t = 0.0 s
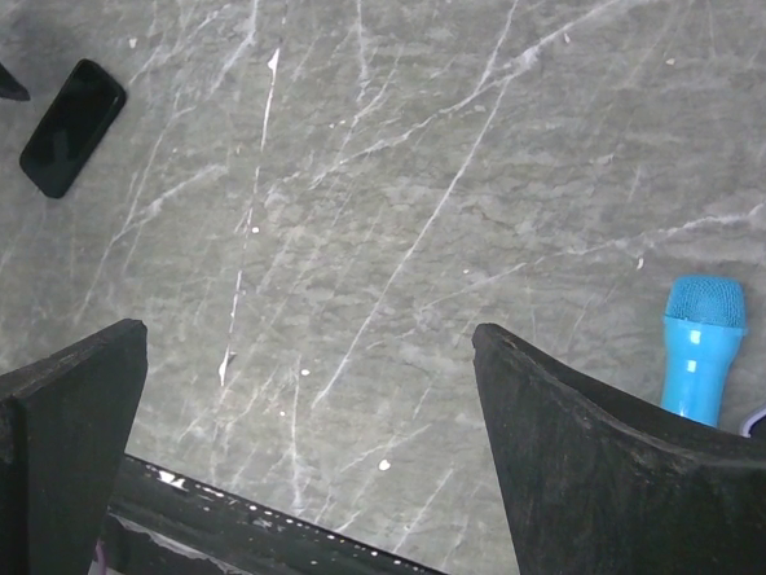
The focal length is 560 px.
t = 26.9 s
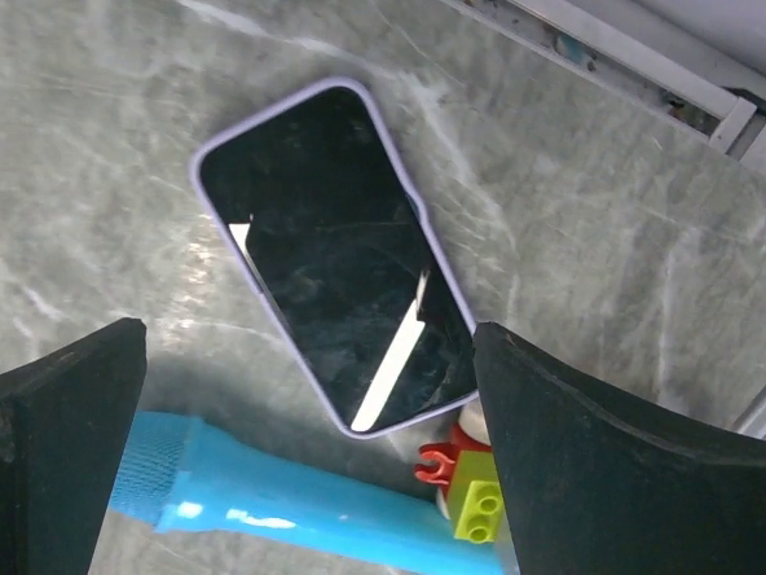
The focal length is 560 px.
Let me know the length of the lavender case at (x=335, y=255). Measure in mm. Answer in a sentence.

Measured end to end, the lavender case at (x=335, y=255) is approximately 151 mm.

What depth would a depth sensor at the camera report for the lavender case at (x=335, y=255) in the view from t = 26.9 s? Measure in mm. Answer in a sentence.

Seen from the camera, the lavender case at (x=335, y=255) in the view from t = 26.9 s lies at a depth of 228 mm.

